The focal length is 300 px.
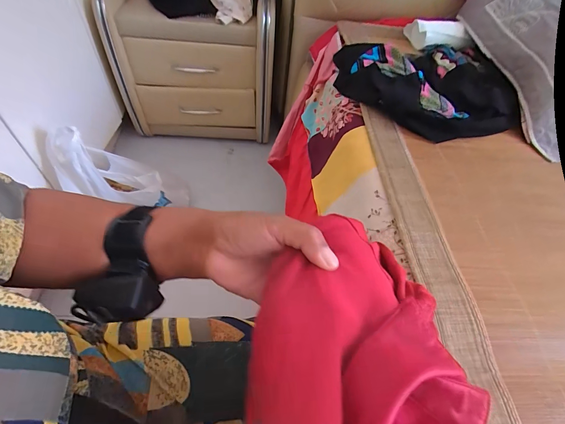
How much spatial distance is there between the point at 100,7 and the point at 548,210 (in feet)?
3.590

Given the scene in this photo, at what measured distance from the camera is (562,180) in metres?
0.504

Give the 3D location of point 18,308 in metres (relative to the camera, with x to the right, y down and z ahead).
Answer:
(-0.170, 0.062, 0.196)

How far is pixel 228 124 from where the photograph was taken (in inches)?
42.04

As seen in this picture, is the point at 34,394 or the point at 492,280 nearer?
the point at 34,394

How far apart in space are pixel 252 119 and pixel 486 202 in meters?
0.781

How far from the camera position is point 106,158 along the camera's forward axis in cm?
80.7

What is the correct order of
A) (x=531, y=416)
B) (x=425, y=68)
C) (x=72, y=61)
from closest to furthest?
(x=531, y=416) → (x=425, y=68) → (x=72, y=61)

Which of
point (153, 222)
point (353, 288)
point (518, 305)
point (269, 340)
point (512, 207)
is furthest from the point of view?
point (512, 207)

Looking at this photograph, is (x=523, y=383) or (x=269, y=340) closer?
(x=269, y=340)

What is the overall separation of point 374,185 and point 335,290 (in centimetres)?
28.3

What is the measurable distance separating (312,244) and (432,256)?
244mm

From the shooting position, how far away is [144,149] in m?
1.176

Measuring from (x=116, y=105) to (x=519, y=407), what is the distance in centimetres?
119.7

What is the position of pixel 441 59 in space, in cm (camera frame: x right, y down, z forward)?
(29.3, -28.1, 56.1)

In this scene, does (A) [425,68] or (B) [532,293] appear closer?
(B) [532,293]

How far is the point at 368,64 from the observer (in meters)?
0.570

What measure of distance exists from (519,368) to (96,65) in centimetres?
118.4

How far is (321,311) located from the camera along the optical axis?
0.617 ft

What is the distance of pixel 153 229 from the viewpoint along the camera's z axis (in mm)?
263

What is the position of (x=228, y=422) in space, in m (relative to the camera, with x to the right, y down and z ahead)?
(-0.053, 0.208, 0.301)

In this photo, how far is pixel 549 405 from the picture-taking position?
0.989 feet

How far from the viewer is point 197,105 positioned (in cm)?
99.6
